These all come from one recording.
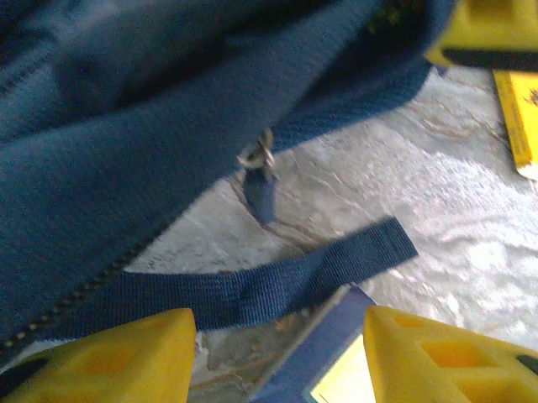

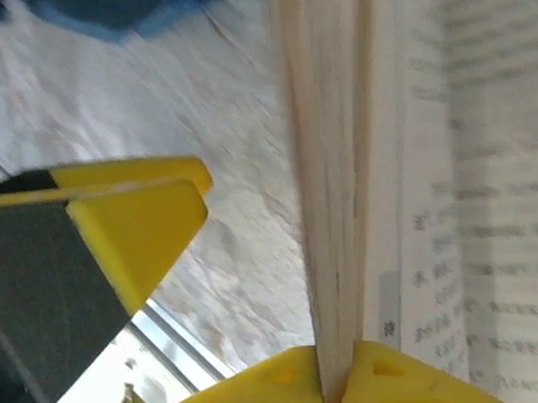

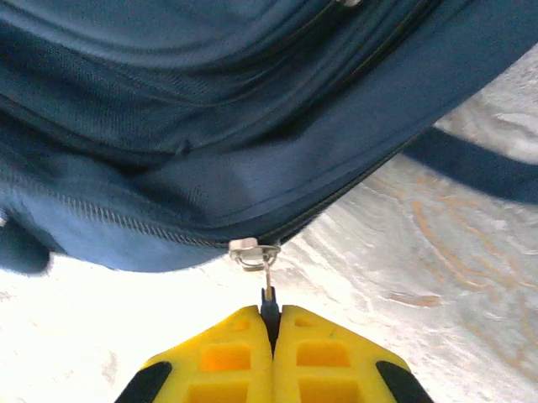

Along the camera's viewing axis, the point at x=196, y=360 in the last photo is 65 mm out.
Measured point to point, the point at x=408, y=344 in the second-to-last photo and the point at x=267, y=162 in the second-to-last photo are 111 mm apart.
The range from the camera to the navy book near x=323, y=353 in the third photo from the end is 135 mm.
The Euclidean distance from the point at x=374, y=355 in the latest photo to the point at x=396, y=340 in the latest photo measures 114 mm.
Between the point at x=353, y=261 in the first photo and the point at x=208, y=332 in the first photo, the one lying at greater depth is the point at x=353, y=261 in the first photo.
